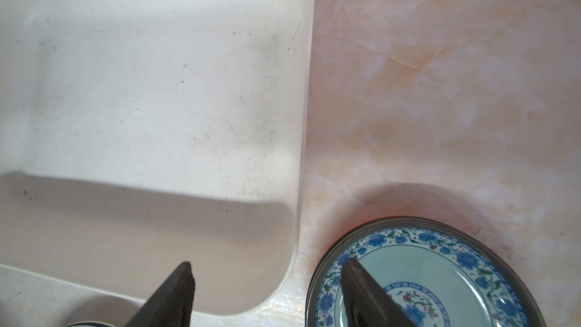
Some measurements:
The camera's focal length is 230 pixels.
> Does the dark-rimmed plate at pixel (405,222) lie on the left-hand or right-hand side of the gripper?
From what I can see, right.
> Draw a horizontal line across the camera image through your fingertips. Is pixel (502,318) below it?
Yes.
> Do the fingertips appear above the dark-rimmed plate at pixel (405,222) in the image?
No.
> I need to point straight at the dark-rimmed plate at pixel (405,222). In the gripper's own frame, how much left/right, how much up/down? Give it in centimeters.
To line the gripper up with the dark-rimmed plate at pixel (405,222) in its own frame, it should move 10.2 centimeters right and 3.6 centimeters down.
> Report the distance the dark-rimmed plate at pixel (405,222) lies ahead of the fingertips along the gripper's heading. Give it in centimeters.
The dark-rimmed plate at pixel (405,222) is 6.0 centimeters ahead.
